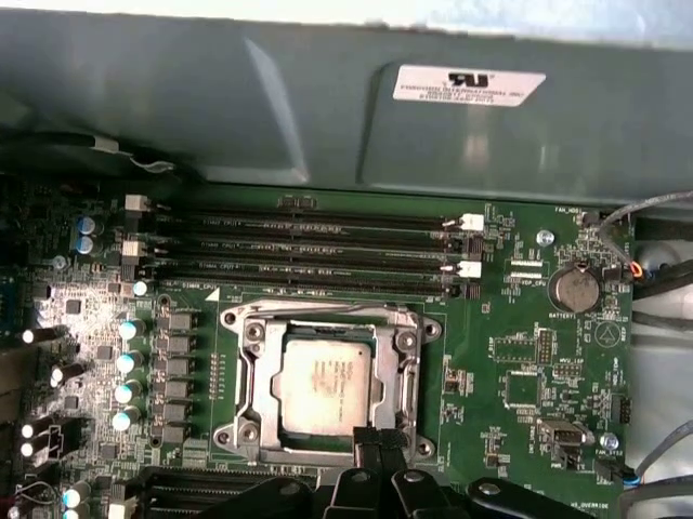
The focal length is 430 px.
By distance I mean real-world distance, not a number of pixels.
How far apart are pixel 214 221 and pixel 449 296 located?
0.115 m

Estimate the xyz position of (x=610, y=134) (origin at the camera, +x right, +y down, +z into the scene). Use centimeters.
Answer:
(7.3, -3.6, 11.7)

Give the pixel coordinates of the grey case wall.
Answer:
(325, 108)

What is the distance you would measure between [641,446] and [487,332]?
4.08 inches

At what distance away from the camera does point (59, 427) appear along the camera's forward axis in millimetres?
189

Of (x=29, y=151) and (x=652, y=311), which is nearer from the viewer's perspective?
(x=29, y=151)

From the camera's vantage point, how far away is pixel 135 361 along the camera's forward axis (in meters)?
0.194

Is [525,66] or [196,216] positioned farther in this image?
[196,216]

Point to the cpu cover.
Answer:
[271, 373]

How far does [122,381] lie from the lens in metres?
0.200

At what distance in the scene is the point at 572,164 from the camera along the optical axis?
0.480 feet

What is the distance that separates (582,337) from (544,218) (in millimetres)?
59

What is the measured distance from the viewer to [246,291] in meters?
0.203

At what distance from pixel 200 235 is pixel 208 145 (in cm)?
5.3

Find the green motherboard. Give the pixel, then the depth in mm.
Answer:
(520, 358), 202 mm

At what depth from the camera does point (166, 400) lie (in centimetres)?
19.9

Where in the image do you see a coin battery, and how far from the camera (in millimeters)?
(571, 288), 197 millimeters

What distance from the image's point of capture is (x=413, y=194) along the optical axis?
0.204m

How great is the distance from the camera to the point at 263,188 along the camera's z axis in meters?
0.203

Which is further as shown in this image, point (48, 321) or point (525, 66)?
point (48, 321)

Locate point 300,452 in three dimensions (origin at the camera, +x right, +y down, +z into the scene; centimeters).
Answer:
(-2.1, 8.5, 19.4)
